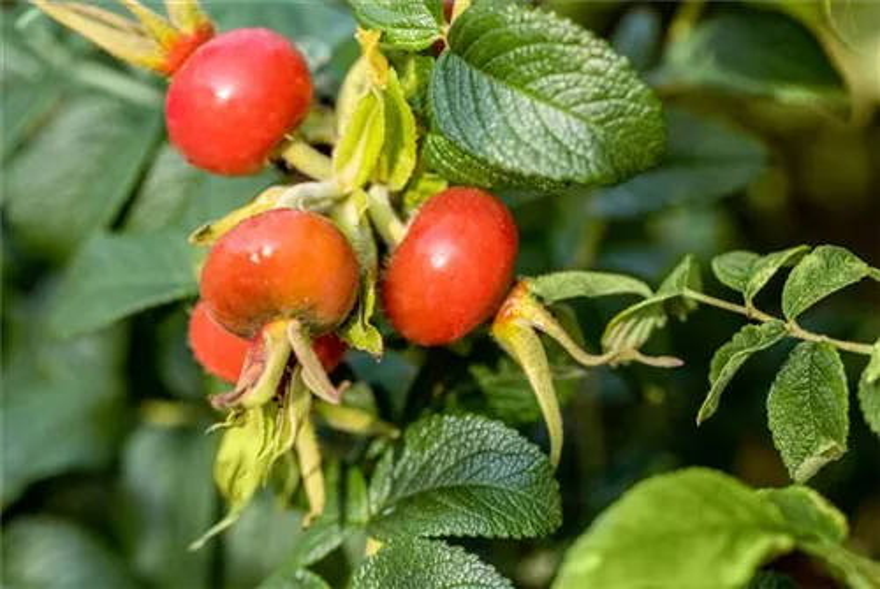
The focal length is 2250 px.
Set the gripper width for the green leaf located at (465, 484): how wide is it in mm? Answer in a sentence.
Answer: To fit around the green leaf located at (465, 484), the fingers should spread 17 mm.
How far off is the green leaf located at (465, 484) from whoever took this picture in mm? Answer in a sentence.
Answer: The green leaf located at (465, 484) sits 324 mm from the camera.
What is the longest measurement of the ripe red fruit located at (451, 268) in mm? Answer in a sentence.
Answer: Based on the photo, the length of the ripe red fruit located at (451, 268) is estimated at 23 mm.
